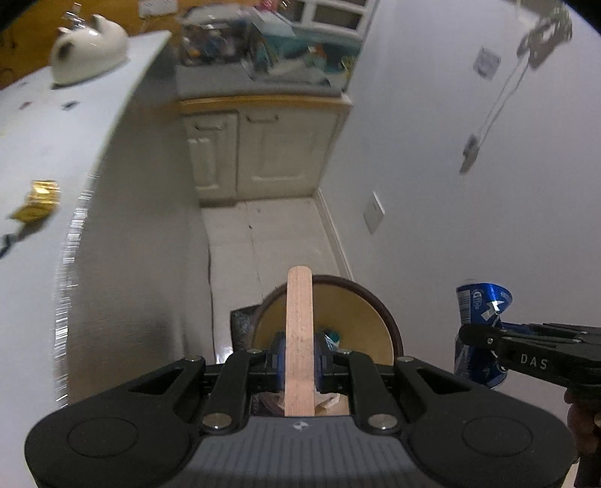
Q1. Locate the flat wooden stick with one point.
A1. 299,330

Q2. distance camera the surface at 320,443
(Unit: metres) Round it. Just the number.
A2. 0.05

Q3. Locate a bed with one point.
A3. No bed visible.

Q4. Where in the image can you see the white wall?
A4. 470,188

